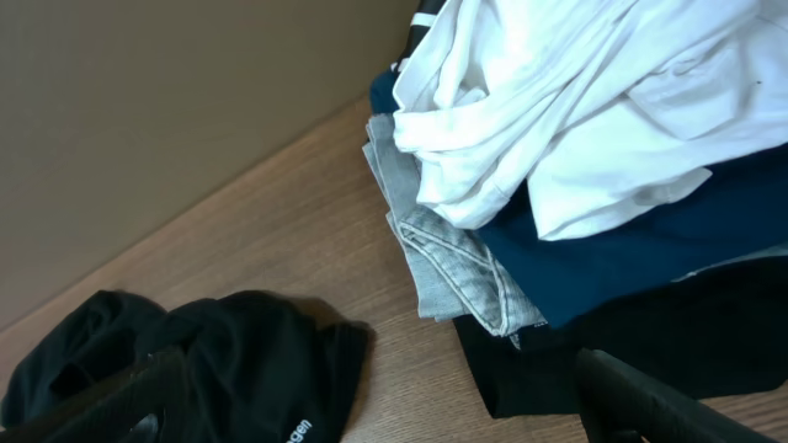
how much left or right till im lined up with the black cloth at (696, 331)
0.164 m right
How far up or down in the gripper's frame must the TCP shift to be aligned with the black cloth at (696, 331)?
0.072 m down
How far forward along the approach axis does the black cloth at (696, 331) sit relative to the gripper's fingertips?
0.098 m
